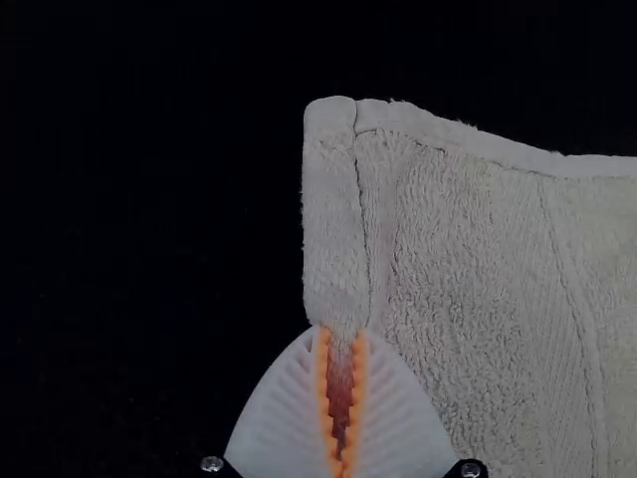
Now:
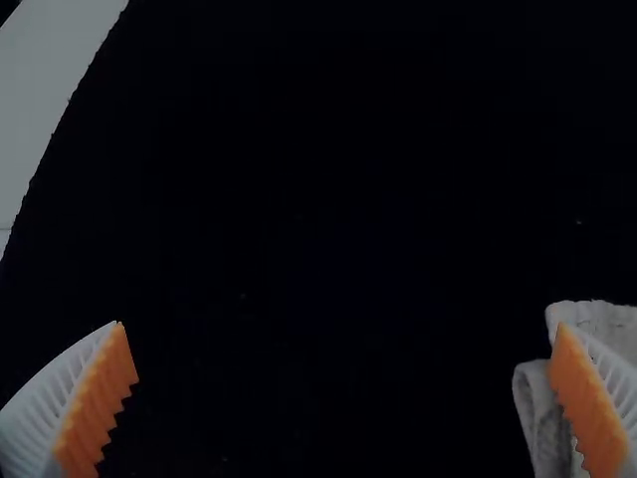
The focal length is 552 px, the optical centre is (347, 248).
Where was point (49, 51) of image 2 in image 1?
out of view
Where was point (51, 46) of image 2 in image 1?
out of view
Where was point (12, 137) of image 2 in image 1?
out of view
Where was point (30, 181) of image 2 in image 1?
out of view
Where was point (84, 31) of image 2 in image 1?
out of view
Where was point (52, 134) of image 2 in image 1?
out of view
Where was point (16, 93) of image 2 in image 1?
out of view
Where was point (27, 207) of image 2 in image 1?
out of view
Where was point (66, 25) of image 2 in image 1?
out of view
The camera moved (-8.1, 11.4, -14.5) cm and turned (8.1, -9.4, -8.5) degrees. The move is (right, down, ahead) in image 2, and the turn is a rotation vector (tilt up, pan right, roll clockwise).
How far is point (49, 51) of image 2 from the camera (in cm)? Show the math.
Match in image 1: out of view, so can't triangulate
Depth ≈ 39.3 cm
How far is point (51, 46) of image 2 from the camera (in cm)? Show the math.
Match in image 1: out of view, so can't triangulate
Depth ≈ 39.7 cm
